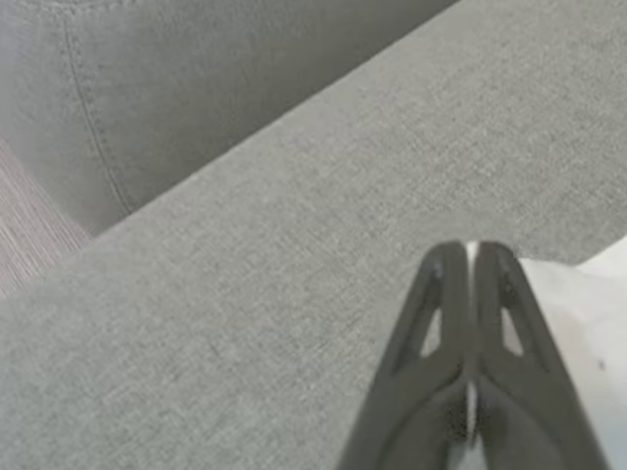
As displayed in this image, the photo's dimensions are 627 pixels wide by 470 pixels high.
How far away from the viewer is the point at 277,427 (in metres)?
0.191

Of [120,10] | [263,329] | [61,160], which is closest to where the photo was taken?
[263,329]

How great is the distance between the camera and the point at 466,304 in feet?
0.292

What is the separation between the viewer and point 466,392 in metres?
0.080

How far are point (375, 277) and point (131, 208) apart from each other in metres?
0.238

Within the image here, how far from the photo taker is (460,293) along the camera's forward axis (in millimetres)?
91

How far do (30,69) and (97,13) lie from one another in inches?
2.00

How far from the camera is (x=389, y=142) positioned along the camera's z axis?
0.241 m

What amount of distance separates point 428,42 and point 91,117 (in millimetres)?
188

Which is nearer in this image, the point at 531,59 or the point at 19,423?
the point at 19,423

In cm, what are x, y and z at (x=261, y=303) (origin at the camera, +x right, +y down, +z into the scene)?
(-1.4, 2.0, 21.5)

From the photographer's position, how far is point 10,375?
231 millimetres

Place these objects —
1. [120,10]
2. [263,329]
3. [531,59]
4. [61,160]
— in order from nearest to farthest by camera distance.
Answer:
[263,329], [531,59], [120,10], [61,160]

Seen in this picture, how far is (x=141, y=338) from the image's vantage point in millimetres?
222

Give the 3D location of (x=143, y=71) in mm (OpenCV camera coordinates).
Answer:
(-81, -80, 363)

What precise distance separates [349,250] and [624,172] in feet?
0.291

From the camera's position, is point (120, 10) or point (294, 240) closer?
point (294, 240)

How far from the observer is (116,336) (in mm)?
225

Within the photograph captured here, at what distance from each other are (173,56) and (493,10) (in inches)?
6.48

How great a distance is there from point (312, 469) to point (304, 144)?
0.385 feet

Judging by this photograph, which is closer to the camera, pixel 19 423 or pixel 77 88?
pixel 19 423

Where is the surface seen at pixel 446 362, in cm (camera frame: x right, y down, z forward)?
(1.5, 1.5, 8.1)

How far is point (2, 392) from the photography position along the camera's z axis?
228 mm
